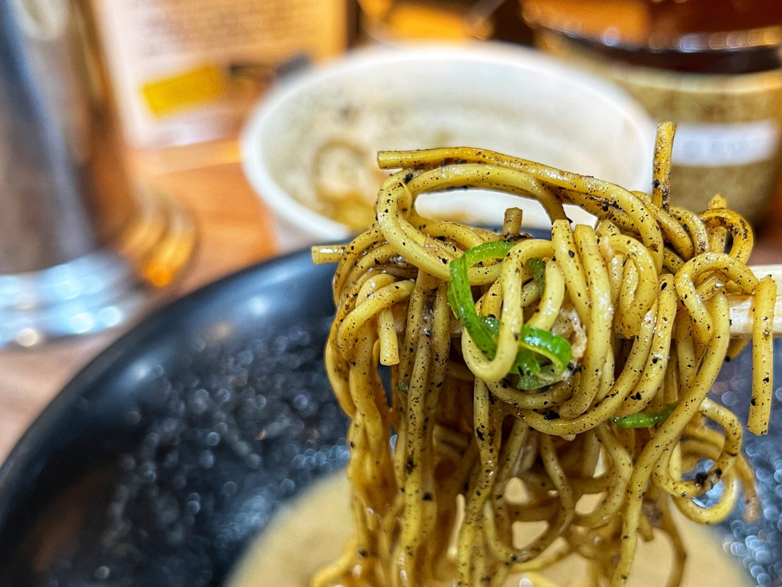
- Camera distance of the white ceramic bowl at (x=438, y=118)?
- 38.9 centimetres or so.
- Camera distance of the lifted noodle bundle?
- 23.9 centimetres or so.
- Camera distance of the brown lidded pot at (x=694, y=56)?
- 35.5 centimetres or so.
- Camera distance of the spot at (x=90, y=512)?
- 28.9 centimetres or so.
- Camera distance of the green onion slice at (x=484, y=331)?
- 22.6 centimetres or so.
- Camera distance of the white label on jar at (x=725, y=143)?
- 36.7 centimetres or so.
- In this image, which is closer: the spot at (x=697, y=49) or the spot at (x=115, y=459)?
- Looks like the spot at (x=115, y=459).
